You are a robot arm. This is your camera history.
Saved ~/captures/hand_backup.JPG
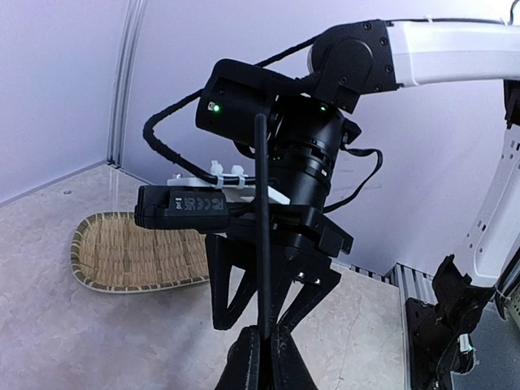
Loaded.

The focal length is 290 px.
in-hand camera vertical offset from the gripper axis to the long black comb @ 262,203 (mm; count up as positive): 42
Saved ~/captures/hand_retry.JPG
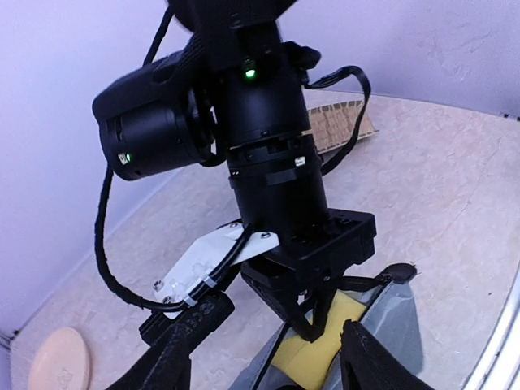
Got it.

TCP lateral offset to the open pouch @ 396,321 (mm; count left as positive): -100
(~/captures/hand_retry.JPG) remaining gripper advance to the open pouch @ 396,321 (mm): 61
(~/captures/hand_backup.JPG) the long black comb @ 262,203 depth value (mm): 98
